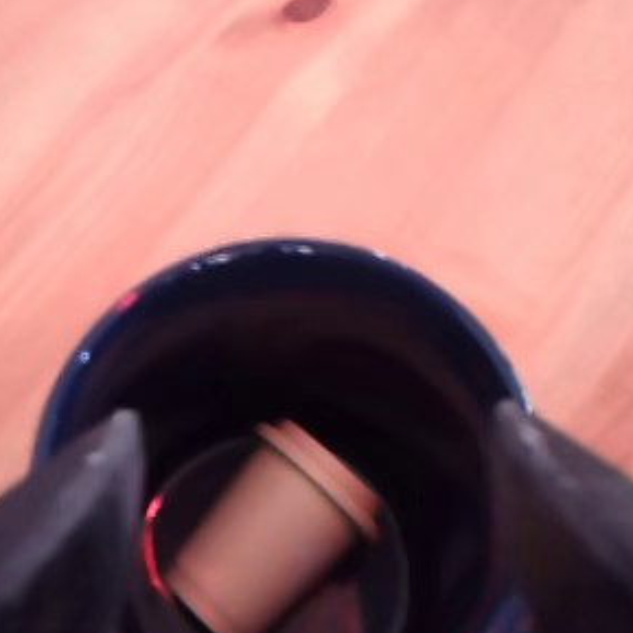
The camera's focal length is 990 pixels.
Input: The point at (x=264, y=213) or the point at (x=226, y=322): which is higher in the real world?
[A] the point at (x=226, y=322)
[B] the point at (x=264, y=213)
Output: [A]
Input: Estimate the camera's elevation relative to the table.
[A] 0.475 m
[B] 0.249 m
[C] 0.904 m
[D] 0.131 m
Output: [B]
